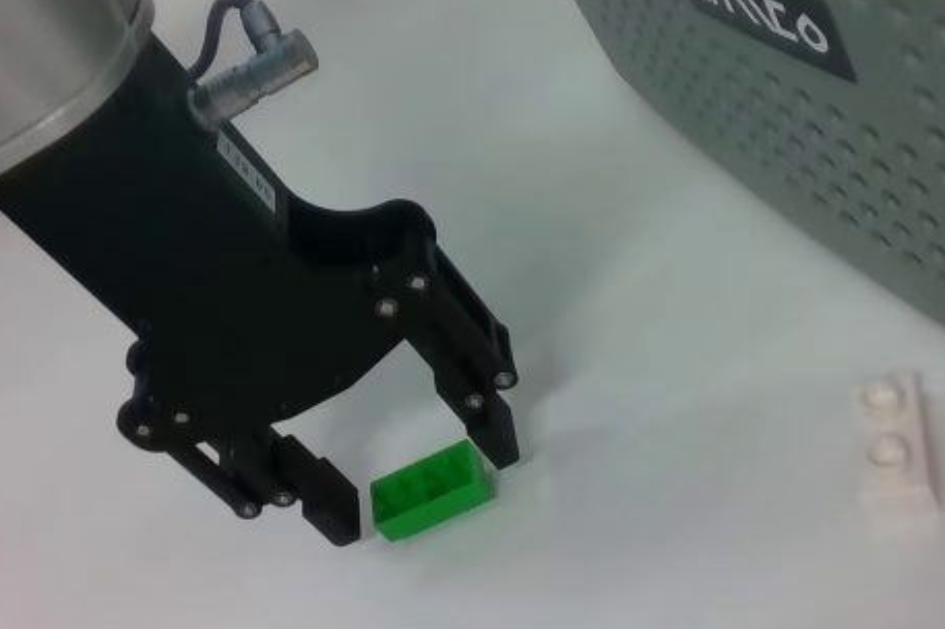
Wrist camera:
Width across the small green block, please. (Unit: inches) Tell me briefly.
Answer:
Looks like 0.7 inches.
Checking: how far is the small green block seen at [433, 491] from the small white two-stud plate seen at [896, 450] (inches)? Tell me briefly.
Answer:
approx 4.9 inches
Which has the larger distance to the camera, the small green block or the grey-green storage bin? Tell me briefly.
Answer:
Probably the small green block.
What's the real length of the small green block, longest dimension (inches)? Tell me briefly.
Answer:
1.4 inches.
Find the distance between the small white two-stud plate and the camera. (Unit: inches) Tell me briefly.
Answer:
About 11.4 inches.
